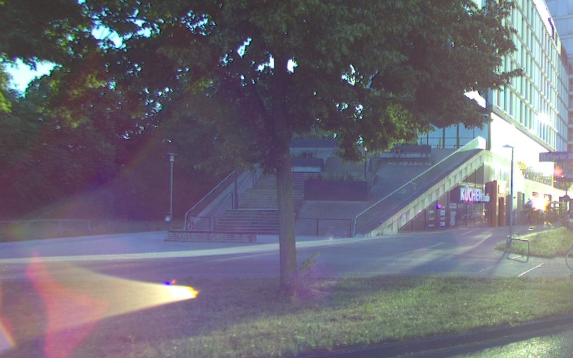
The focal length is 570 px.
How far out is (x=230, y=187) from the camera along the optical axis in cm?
3893

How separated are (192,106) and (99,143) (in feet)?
120

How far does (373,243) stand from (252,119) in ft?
45.4

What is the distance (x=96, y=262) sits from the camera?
16.0 metres

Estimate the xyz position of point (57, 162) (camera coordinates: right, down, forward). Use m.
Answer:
(-15.85, -1.05, 42.44)

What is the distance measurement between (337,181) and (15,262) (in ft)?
72.5

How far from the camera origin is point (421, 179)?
38.2m

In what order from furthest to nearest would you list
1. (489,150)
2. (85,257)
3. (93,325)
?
(489,150) → (85,257) → (93,325)

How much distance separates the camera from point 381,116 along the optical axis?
1432 cm

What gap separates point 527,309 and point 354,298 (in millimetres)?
3064

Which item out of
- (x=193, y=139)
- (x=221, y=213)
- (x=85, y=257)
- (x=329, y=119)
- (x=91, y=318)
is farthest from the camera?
(x=193, y=139)

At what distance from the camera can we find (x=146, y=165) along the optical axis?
2175 inches

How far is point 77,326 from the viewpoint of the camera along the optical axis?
7.82 m

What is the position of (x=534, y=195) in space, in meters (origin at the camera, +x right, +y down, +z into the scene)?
(30.34, 1.81, 66.27)

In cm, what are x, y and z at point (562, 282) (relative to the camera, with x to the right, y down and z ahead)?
(616, 220, 1189)

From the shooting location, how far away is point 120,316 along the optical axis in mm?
8595

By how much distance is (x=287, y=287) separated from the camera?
1073cm

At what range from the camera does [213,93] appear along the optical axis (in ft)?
36.1

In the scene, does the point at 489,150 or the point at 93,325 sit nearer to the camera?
the point at 93,325

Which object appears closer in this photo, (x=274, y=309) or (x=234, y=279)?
(x=274, y=309)

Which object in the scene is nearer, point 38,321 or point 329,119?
point 38,321

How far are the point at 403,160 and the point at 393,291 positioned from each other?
32551 millimetres

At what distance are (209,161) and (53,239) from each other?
1831 centimetres
